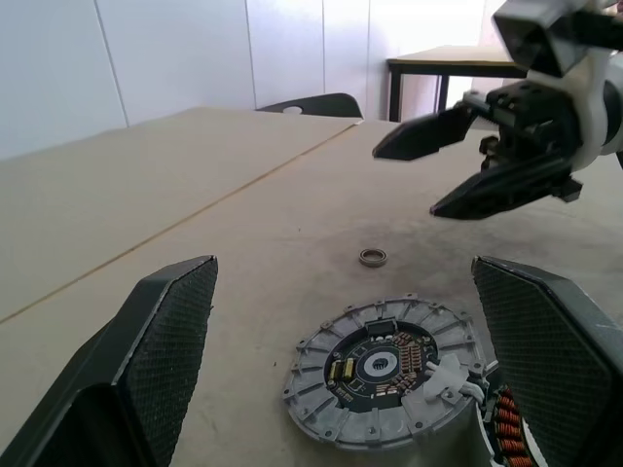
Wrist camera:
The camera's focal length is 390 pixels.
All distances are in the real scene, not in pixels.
Query: distance from the point at (598, 141) to the point at (129, 268)? A rough figure will do. Say it as you would aloud.
Result: thirty-two centimetres
Query: Given the point at (598, 141) and the point at (463, 369), return the one closer to the camera.
Result: the point at (463, 369)
Query: Depth estimate for the point at (129, 268), please. A rough figure will do. Say it as you would aloud.
Result: twenty-nine centimetres
Query: From the camera, how far is the point at (517, 273)? A rough figure will do. Say it as you would aloud.
Result: eight centimetres
